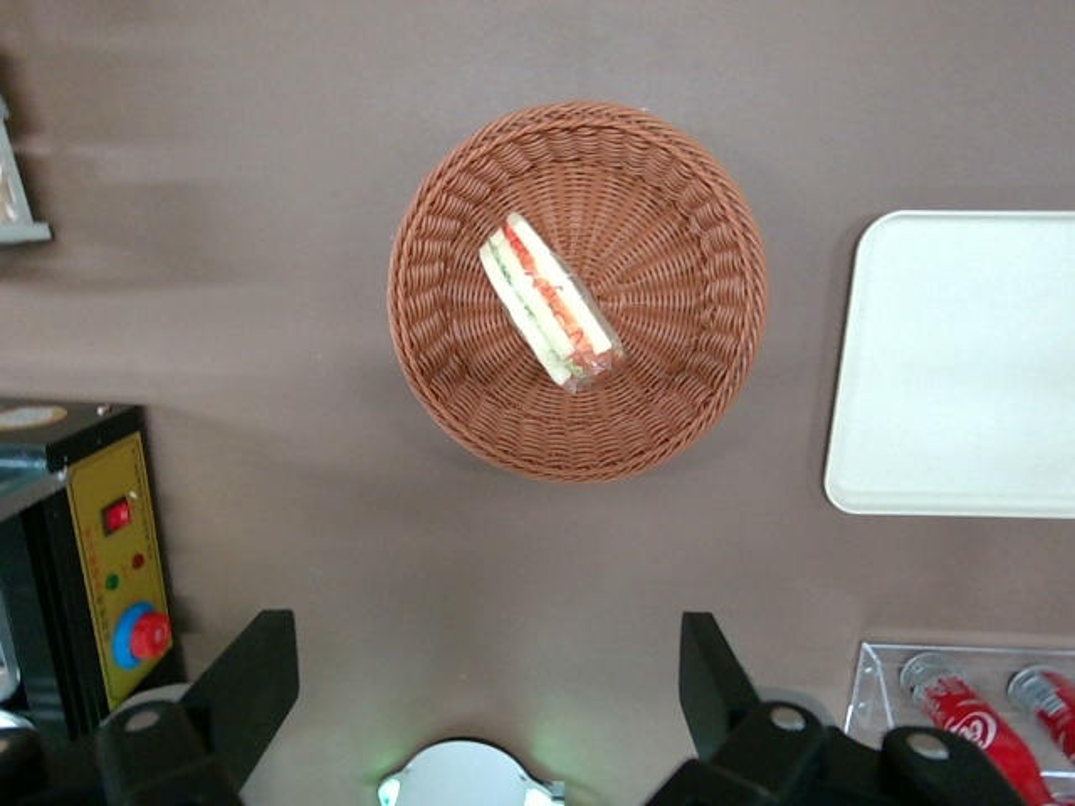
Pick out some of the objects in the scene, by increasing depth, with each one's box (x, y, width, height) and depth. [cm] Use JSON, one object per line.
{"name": "wrapped sandwich", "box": [479, 213, 146, 180], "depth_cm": 44.7}
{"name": "brown wicker basket", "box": [388, 102, 378, 380], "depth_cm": 52.4}
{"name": "black and yellow machine", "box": [0, 400, 183, 346], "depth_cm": 53.2}
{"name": "white rectangular tray", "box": [825, 212, 250, 305], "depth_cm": 56.4}
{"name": "red soda bottle", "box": [900, 652, 155, 154], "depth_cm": 61.6}

